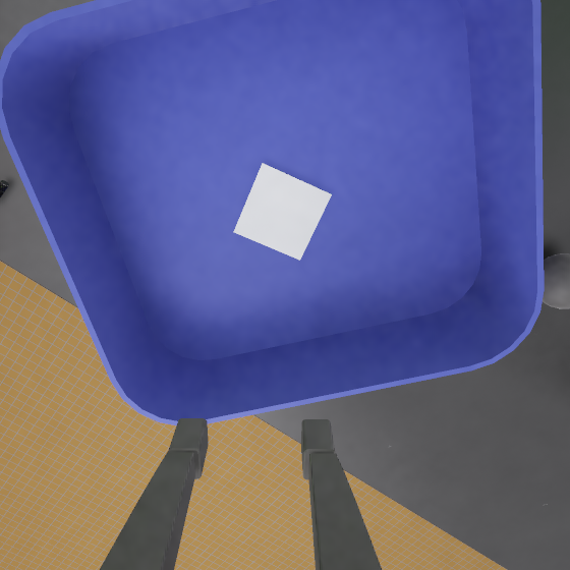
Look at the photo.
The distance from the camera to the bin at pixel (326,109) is 12.2 in.
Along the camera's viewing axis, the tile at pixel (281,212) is 13.2 in out.
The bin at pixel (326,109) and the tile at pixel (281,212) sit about 3.1 in from each other.
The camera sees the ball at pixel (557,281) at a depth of 12.9 in.
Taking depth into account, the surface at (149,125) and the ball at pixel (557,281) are 12.4 in apart.
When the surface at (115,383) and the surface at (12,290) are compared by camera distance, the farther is the surface at (12,290).
